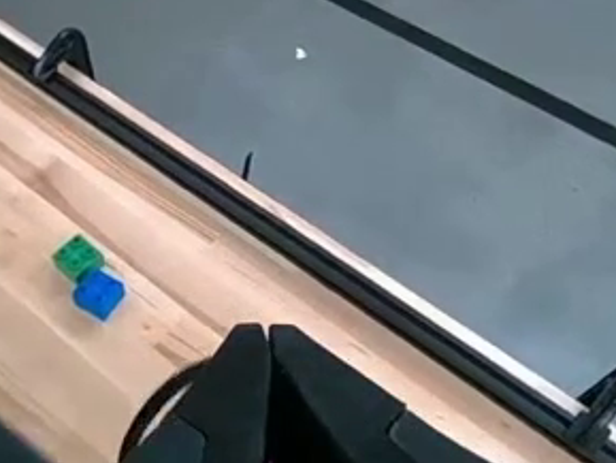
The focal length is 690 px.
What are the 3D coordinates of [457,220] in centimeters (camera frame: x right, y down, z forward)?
(36.6, -2.7, 181.7)

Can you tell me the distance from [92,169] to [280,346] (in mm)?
607

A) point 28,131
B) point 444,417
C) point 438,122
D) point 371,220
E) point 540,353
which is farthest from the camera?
point 438,122

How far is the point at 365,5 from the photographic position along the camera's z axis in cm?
228.4

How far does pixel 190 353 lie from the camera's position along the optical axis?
0.569 m

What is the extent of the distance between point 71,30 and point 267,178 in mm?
1117

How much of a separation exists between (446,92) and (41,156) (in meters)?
1.601

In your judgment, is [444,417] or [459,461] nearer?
[459,461]

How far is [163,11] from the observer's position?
2170 mm

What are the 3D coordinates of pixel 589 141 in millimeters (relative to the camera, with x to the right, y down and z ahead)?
(760, -246, 2028)

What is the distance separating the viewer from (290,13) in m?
2.225

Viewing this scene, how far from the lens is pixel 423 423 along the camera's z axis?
0.239 ft

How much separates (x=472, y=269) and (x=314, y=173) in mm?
463

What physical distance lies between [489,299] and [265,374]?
65.55 inches

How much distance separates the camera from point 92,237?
620 millimetres

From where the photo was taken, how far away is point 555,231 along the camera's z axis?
183.0cm

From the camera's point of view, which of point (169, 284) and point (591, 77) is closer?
point (169, 284)

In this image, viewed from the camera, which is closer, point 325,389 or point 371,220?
point 325,389

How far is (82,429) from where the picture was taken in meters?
0.522

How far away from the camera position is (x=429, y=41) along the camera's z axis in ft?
7.267

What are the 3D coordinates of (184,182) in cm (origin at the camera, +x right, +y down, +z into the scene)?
(-12.1, -4.7, 66.1)

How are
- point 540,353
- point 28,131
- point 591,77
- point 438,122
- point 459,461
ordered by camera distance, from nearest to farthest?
1. point 459,461
2. point 28,131
3. point 540,353
4. point 438,122
5. point 591,77

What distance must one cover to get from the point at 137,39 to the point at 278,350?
2.140 metres
